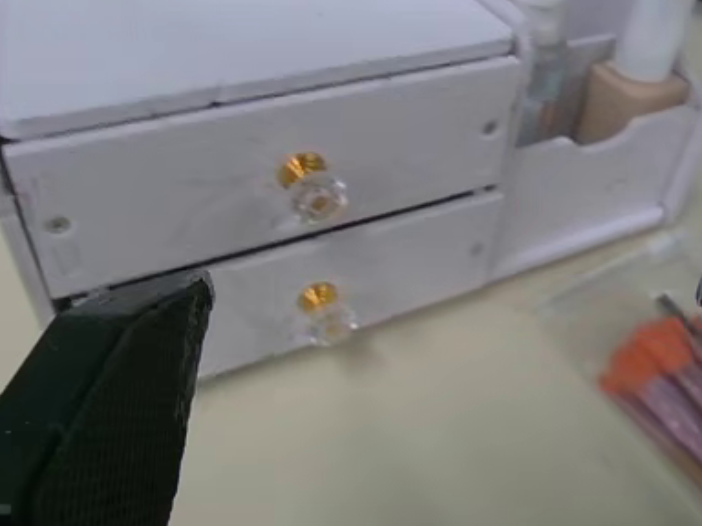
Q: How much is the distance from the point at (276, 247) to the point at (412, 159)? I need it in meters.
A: 0.052
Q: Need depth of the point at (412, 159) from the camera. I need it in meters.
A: 0.231
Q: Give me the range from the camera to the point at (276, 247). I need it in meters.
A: 0.233
